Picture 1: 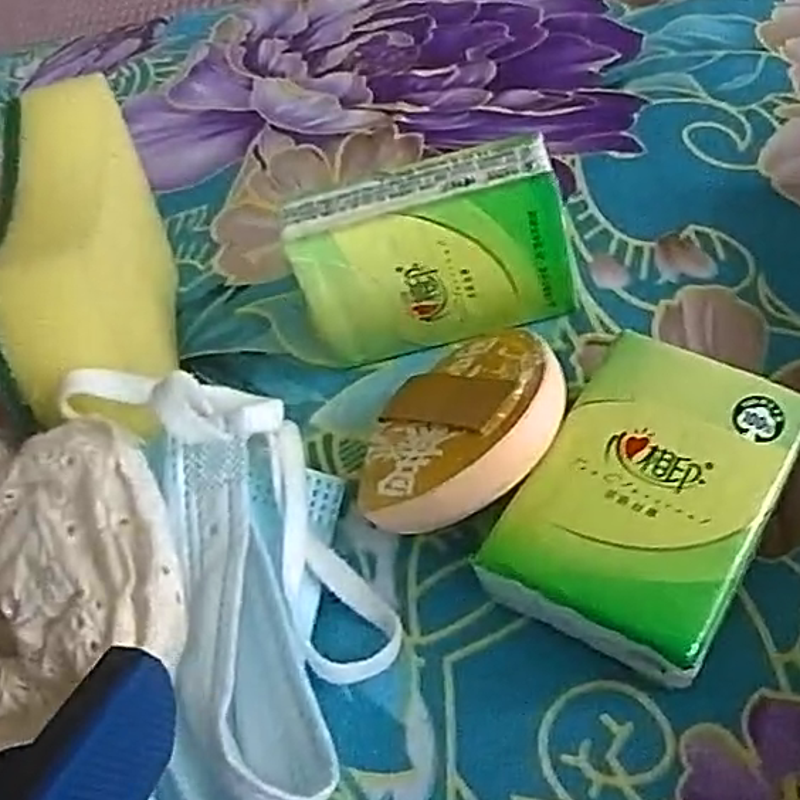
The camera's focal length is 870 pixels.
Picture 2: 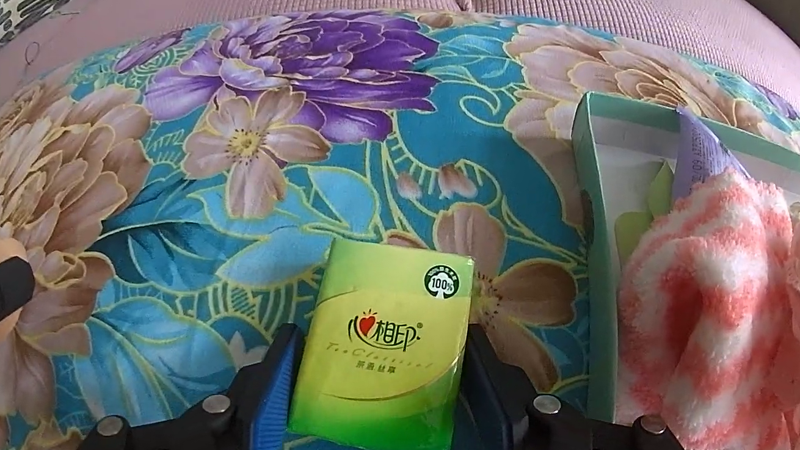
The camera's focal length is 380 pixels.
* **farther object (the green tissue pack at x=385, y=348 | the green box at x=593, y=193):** the green box
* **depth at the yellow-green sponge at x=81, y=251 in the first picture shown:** 0.155m
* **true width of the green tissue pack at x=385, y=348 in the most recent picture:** 0.045m
